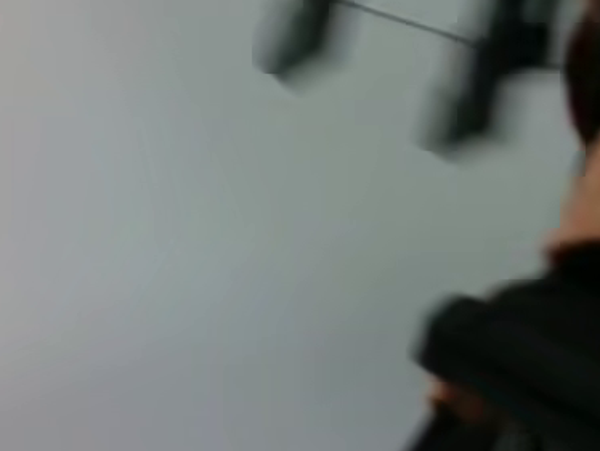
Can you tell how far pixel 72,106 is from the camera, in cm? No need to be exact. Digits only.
56
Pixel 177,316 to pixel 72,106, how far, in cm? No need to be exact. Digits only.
14
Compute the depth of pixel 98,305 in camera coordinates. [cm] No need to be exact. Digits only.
52
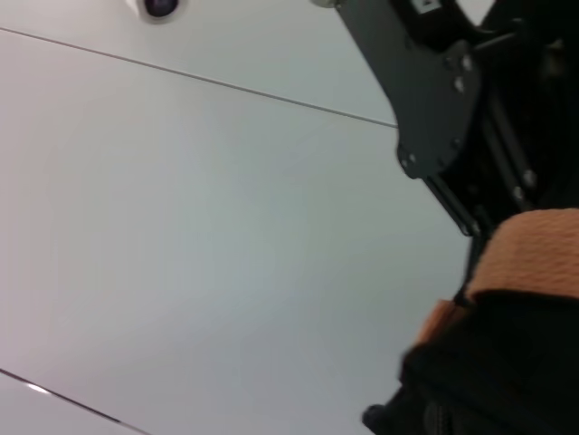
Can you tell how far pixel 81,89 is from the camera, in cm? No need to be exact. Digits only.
62
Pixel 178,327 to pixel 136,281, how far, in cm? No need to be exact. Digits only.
6
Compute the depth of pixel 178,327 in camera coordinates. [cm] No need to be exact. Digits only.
53
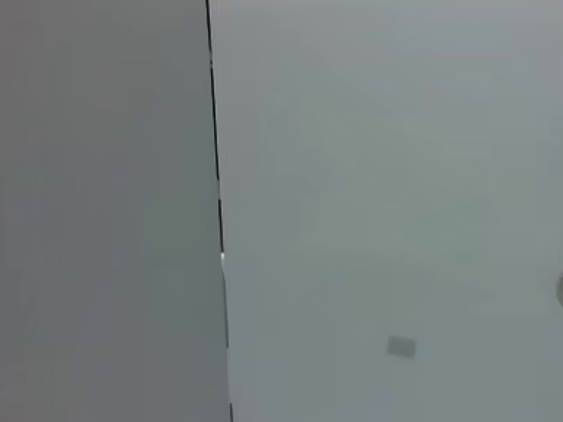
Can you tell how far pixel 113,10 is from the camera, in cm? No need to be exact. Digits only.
76
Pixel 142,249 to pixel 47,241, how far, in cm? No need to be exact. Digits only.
12
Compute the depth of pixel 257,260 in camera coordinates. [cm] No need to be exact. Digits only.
93
